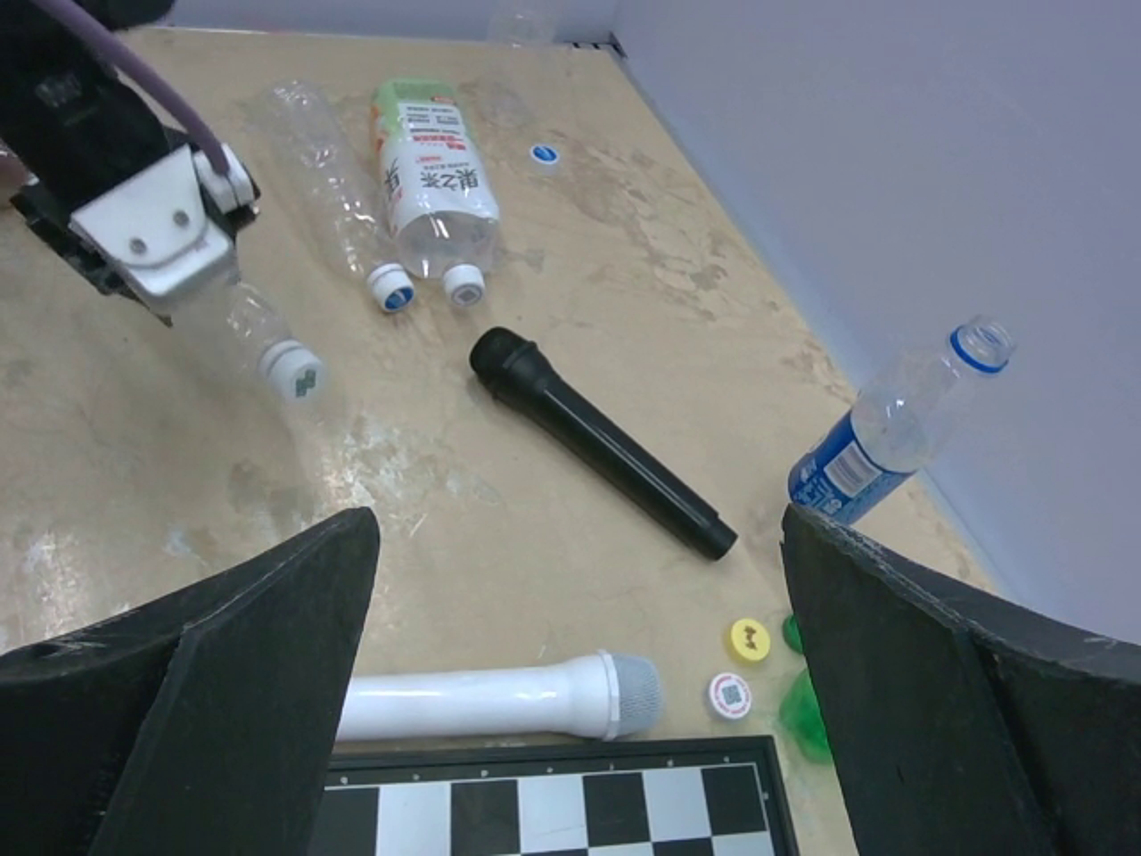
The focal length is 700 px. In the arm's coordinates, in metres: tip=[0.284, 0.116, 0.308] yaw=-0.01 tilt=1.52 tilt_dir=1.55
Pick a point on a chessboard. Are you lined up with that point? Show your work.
Chessboard: pixel (680, 798)
Going straight down, the gripper lands at: (435, 777)
Offset right in the picture ≈ 0.136 m
Offset up in the picture ≈ -0.004 m
Picture right, in the arm's axes = (cos(yaw), sin(yaw)) = (cos(-0.01), sin(-0.01)) = (1.000, -0.010)
Picture up, in the arm's axes = (-sin(yaw), cos(yaw)) = (0.010, 1.000)
Move = offset right × picture right + offset up × picture up = 0.136 × (1.000, -0.010) + (-0.004) × (0.010, 1.000) = (0.136, -0.005) m
New position = tip + move = (0.284, 0.116) + (0.136, -0.005) = (0.420, 0.111) m
Distance to move = √(0.136² + (-0.005)²) = 0.136 m
Lined up (within 0.02 m)? 0.136 ≥ 0.02, so no
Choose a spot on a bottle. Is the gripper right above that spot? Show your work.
Bottle: pixel (910, 411)
Going straight down, the gripper lands at: (435, 777)
Offset right in the picture ≈ 0.222 m
Offset up in the picture ≈ 0.170 m
Picture right, in the arm's axes = (cos(yaw), sin(yaw)) = (cos(-0.01), sin(-0.01)) = (1.000, -0.010)
Picture up, in the arm's axes = (-sin(yaw), cos(yaw)) = (0.010, 1.000)
Move = offset right × picture right + offset up × picture up = 0.222 × (1.000, -0.010) + 0.170 × (0.010, 1.000) = (0.224, 0.168) m
New position = tip + move = (0.284, 0.116) + (0.224, 0.168) = (0.508, 0.284) m
Distance to move = √(0.224² + 0.168²) = 0.280 m
Lined up (within 0.02 m)? 0.280 ≥ 0.02, so no
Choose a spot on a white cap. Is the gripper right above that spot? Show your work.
White cap: pixel (389, 284)
Going straight down, the gripper lands at: (435, 777)
Offset right in the picture ≈ -0.079 m
Offset up in the picture ≈ 0.329 m
Picture right, in the arm's axes = (cos(yaw), sin(yaw)) = (cos(-0.01), sin(-0.01)) = (1.000, -0.010)
Picture up, in the arm's axes = (-sin(yaw), cos(yaw)) = (0.010, 1.000)
Move = offset right × picture right + offset up × picture up = -0.079 × (1.000, -0.010) + 0.329 × (0.010, 1.000) = (-0.076, 0.330) m
New position = tip + move = (0.284, 0.116) + (-0.076, 0.330) = (0.208, 0.446) m
Distance to move = √((-0.076)² + 0.330²) = 0.339 m
Lined up (within 0.02 m)? 0.339 ≥ 0.02, so no
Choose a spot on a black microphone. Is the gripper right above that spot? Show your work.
Black microphone: pixel (508, 364)
Going straight down, the gripper lands at: (435, 777)
Offset right in the picture ≈ 0.014 m
Offset up in the picture ≈ 0.263 m
Picture right, in the arm's axes = (cos(yaw), sin(yaw)) = (cos(-0.01), sin(-0.01)) = (1.000, -0.010)
Picture up, in the arm's axes = (-sin(yaw), cos(yaw)) = (0.010, 1.000)
Move = offset right × picture right + offset up × picture up = 0.014 × (1.000, -0.010) + 0.263 × (0.010, 1.000) = (0.017, 0.263) m
New position = tip + move = (0.284, 0.116) + (0.017, 0.263) = (0.301, 0.379) m
Distance to move = √(0.017² + 0.263²) = 0.264 m
Lined up (within 0.02 m)? 0.264 ≥ 0.02, so no
